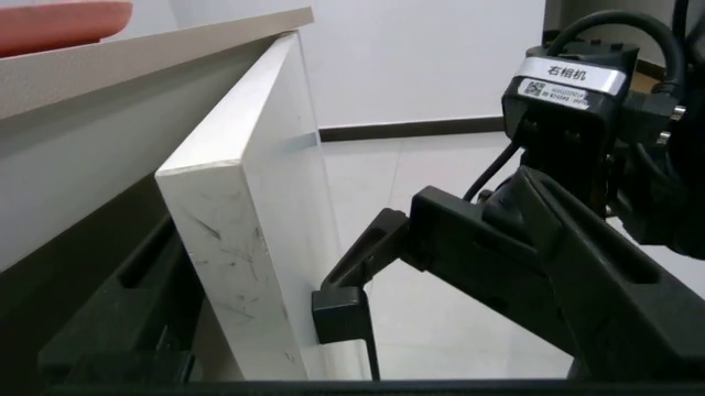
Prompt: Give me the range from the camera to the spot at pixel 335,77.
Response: 162.1 centimeters

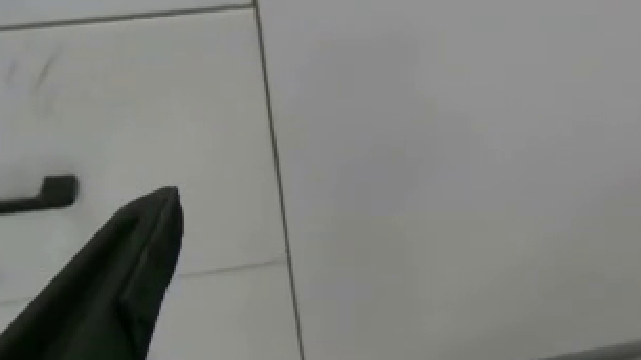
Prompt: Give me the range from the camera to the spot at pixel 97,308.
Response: 9.7 centimeters

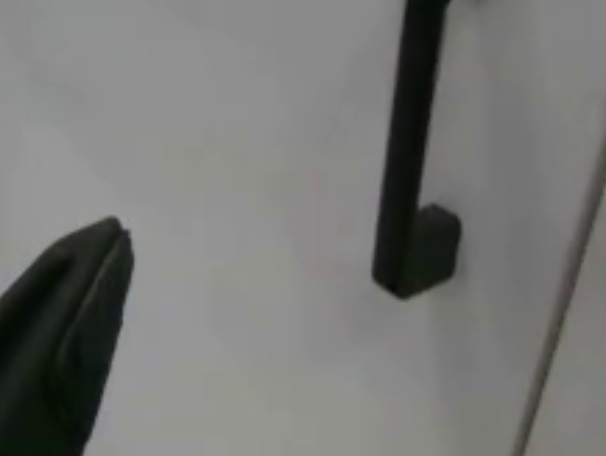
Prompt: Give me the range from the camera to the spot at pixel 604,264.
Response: 19.9 centimeters

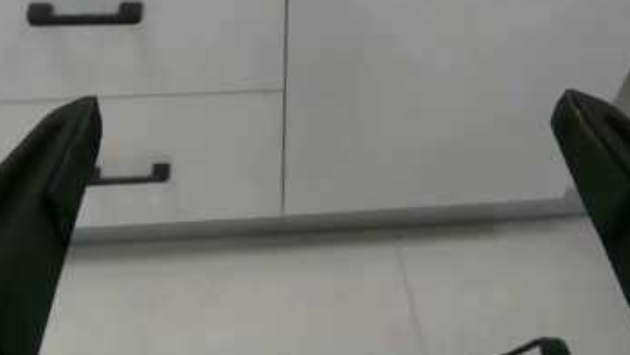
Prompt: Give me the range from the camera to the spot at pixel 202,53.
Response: 57.1 centimeters

